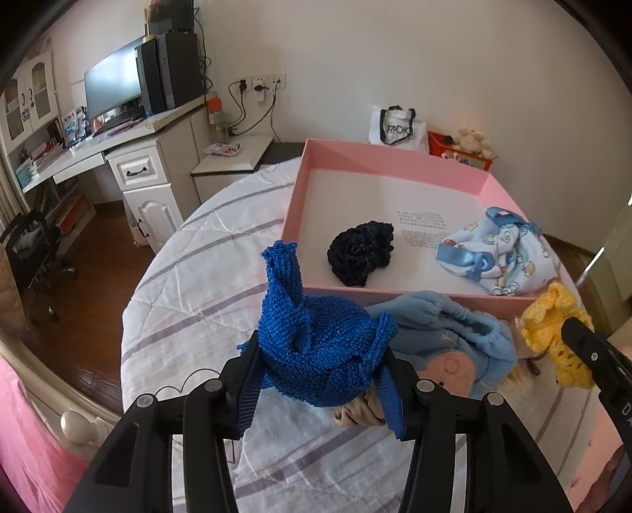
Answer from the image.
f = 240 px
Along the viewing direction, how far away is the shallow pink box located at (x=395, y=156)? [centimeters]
around 32.3 cm

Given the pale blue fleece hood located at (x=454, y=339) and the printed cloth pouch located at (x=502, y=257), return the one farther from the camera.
the printed cloth pouch

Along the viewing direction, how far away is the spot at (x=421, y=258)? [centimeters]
around 24.2 cm

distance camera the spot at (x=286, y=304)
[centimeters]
around 10.3 cm

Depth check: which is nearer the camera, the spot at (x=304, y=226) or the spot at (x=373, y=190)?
the spot at (x=304, y=226)

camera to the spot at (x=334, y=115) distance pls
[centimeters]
around 112.9 cm

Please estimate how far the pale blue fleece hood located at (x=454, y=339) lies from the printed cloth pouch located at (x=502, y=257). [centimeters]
around 12.4 cm

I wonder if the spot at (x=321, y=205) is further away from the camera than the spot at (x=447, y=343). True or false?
true

